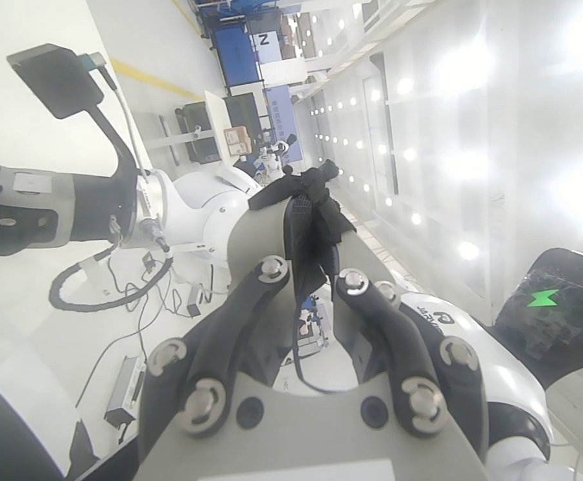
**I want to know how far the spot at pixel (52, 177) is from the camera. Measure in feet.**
0.8 feet.

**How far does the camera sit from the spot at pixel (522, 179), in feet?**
12.3 feet.

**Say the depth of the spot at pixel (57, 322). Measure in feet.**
4.4 feet.

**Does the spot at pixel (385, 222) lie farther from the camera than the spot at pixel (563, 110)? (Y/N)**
Y.

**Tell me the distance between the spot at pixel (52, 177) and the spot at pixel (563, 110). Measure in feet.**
15.9 feet.

